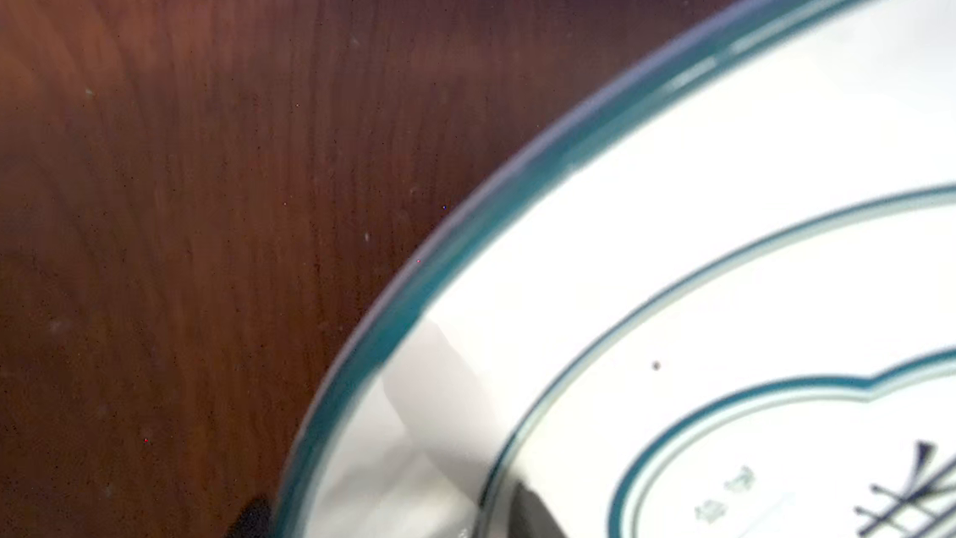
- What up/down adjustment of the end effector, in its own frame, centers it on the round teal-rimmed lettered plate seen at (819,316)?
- It's 34 mm up.
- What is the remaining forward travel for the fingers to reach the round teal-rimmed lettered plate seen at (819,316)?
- 6 mm from the fingertips.
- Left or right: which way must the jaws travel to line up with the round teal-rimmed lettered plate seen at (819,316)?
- Easy: right.
